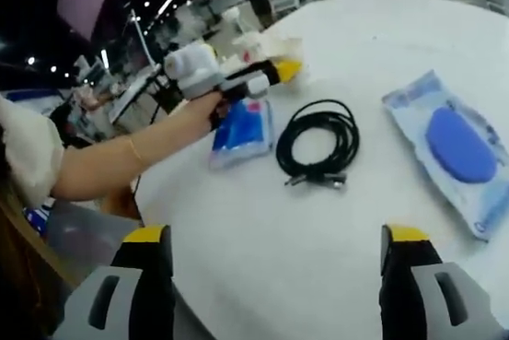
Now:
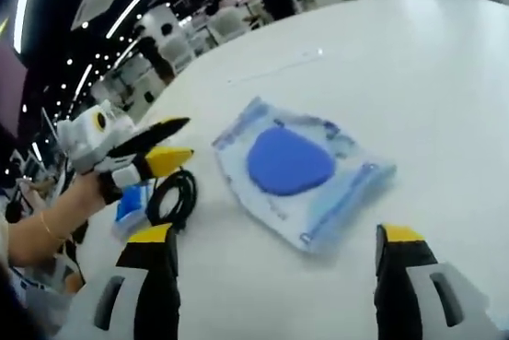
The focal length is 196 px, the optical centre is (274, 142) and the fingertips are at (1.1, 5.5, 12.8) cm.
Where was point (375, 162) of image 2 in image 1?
out of view
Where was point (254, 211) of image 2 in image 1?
[441, 187]
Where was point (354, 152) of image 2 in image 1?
out of view
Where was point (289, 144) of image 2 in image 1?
[464, 132]
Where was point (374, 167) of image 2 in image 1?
out of view
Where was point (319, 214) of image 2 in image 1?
[487, 208]
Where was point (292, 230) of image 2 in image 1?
[470, 216]
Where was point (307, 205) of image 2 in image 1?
[479, 197]
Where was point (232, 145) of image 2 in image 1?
[407, 108]
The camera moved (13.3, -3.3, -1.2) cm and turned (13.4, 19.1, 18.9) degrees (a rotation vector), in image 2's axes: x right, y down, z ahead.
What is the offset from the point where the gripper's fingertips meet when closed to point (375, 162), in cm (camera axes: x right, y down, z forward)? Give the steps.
In image 1: out of view, so can't triangulate
Estimated depth ≈ 15.5 cm
Right of the camera ≈ 8.9 cm
Down from the camera ≈ 1.7 cm
Offset = (right, down, depth) − fingertips = (8.9, 1.7, 15.5) − (1.1, 5.5, 12.8) = (7.8, -3.8, 2.7) cm
Is that point where the fingertips would close? no
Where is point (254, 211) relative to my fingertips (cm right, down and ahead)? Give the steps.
In image 1: (441, 187)
Lens distortion: too large to triangulate
Estimated depth ≈ 17.4 cm
Right of the camera ≈ -1.9 cm
Down from the camera ≈ 6.4 cm
Offset = (right, down, depth) − fingertips = (-1.9, 6.4, 17.4) − (1.1, 5.5, 12.8) = (-3.0, 0.9, 4.6) cm
Is that point where the fingertips would close? no
